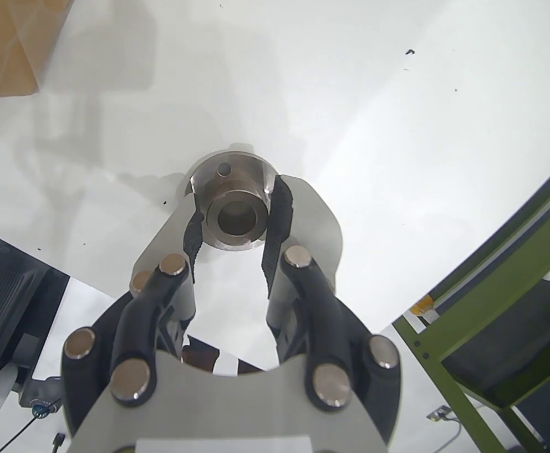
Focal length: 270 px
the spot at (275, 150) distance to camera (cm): 14
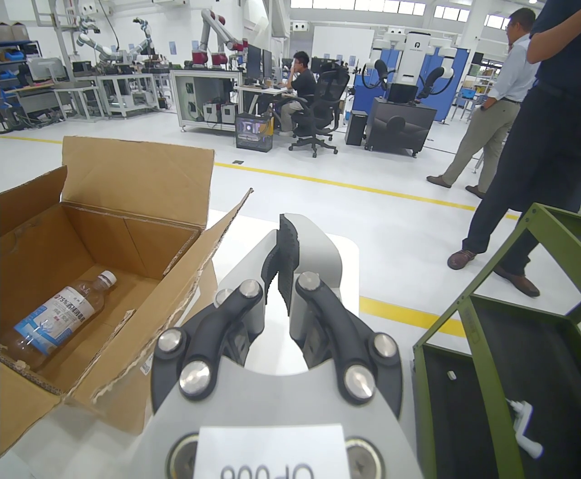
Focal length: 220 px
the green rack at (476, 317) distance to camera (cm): 57
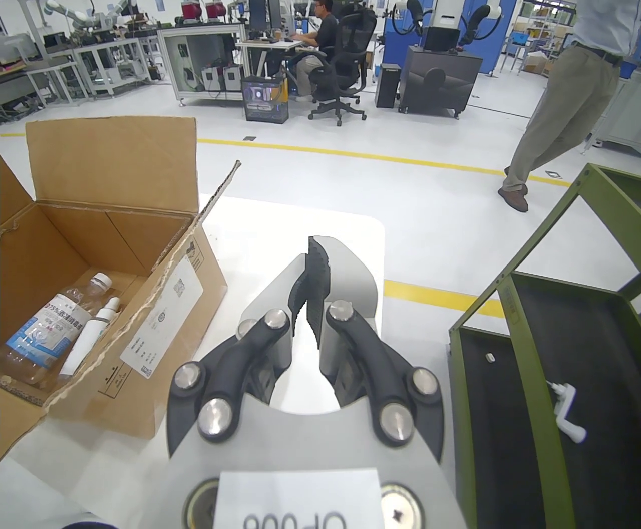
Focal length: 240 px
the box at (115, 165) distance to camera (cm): 32
